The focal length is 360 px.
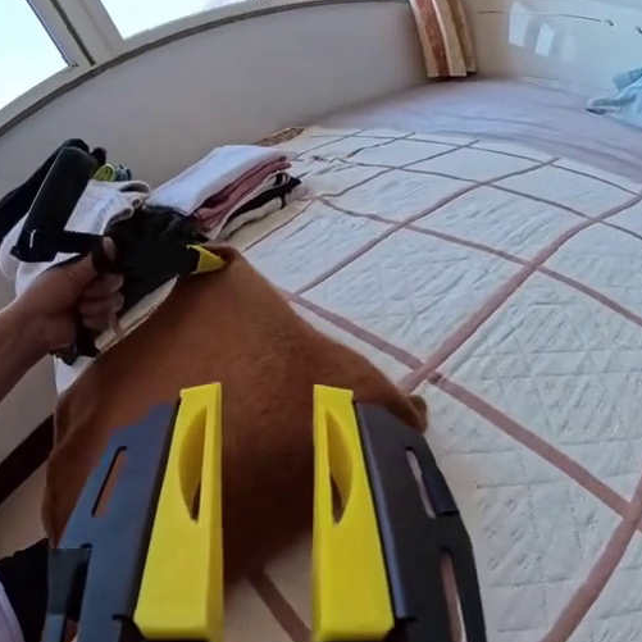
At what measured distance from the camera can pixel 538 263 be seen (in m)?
0.353

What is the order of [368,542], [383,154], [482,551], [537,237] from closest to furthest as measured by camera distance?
[368,542]
[482,551]
[537,237]
[383,154]

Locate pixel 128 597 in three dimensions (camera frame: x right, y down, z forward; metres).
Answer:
(-0.036, 0.049, 0.046)

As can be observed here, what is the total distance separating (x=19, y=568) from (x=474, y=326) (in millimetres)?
629

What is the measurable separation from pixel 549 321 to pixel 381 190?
372mm

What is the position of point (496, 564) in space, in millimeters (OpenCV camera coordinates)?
(102, 122, 152)

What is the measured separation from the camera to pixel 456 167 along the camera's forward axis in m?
0.612

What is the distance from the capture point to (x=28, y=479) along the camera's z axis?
3.668ft

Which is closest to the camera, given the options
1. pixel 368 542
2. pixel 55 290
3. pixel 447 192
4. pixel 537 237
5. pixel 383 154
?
pixel 368 542

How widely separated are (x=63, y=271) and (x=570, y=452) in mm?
424

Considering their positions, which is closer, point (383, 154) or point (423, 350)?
point (423, 350)

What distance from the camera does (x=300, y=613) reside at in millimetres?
150

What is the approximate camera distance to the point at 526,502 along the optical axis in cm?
17.6

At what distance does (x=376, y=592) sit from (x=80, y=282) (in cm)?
33.4

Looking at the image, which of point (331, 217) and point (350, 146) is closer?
point (331, 217)

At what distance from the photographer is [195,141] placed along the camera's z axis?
1.150 metres

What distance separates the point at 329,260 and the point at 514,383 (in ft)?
0.854

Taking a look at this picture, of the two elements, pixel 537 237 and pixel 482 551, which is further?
pixel 537 237

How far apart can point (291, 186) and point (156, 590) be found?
66.1cm

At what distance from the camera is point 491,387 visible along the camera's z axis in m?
0.248

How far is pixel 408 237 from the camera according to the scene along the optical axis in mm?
441

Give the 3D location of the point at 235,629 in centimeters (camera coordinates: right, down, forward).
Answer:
(-4.5, 16.9, 14.4)

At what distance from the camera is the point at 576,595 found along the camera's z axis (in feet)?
0.414
